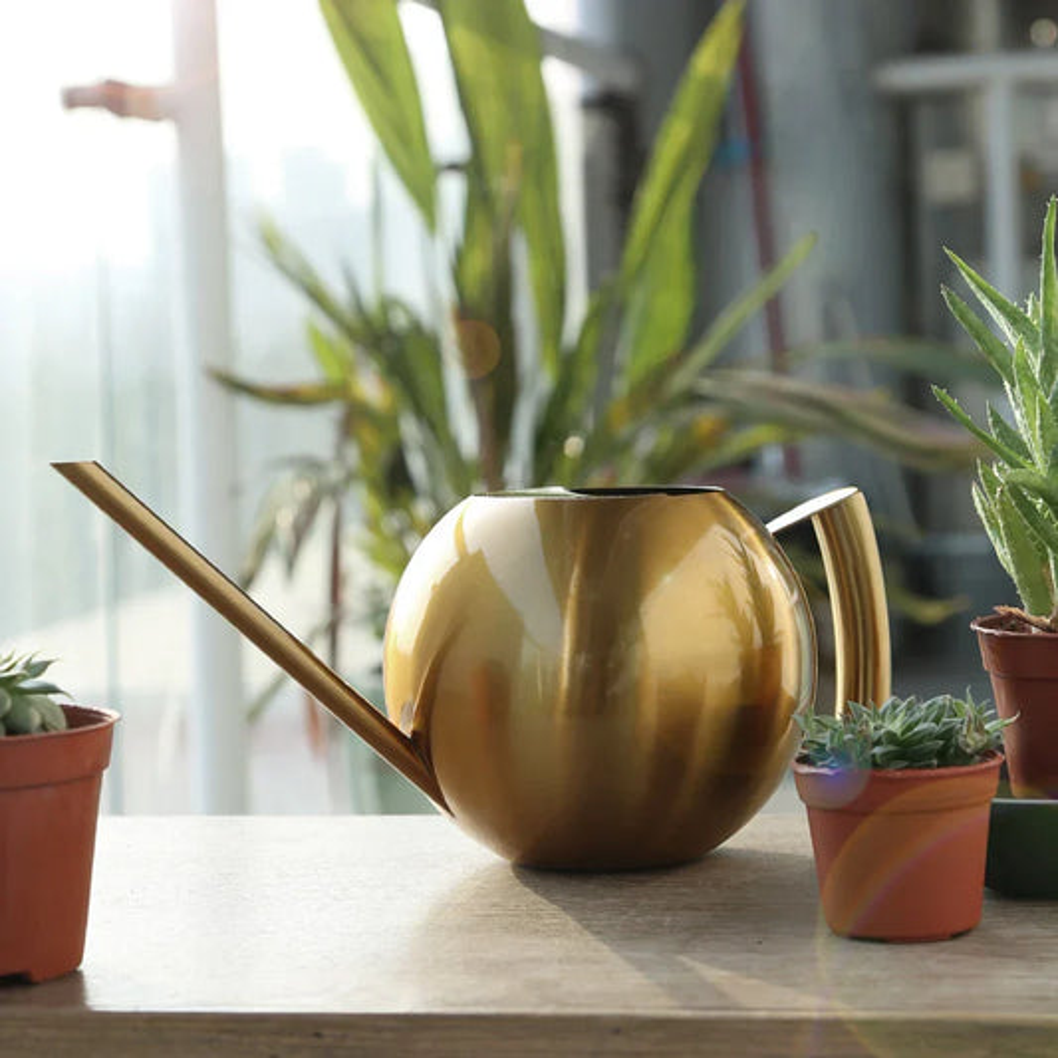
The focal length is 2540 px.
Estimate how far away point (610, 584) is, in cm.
86.2
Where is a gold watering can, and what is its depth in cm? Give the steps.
Position in the image: (586, 660)
Edges: (62, 469), (884, 677)
Size in the image = sqrt((884 - 62)**2 + (677 - 469)**2) = 848 px
True size ~ 29.1 cm
Depth = focal length * true size / size in the image = 2540 * 29.1 / 848 = 87.2 cm
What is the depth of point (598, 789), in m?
0.863
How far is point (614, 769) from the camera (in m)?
0.861
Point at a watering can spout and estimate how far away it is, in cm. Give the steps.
Position in the image: (255, 622)
Edges: (56, 463), (445, 804)
Size in the image = sqrt((445 - 56)**2 + (804 - 463)**2) = 517 px
True size ~ 17.4 cm
Depth = focal length * true size / size in the image = 2540 * 17.4 / 517 = 85.5 cm
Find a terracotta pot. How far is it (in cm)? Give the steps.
Position in the image: (900, 848)
Edges: (812, 838), (983, 856)
Size in the image = sqrt((983 - 812)**2 + (856 - 838)**2) = 172 px
True size ~ 5.5 cm
Depth = focal length * true size / size in the image = 2540 * 5.5 / 172 = 81.2 cm
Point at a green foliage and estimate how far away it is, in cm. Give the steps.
Position in the image: (902, 735)
Edges: (802, 741), (1009, 721)
Size in the image = sqrt((1009 - 802)**2 + (741 - 721)**2) = 208 px
True size ~ 6.8 cm
Depth = focal length * true size / size in the image = 2540 * 6.8 / 208 = 83.0 cm
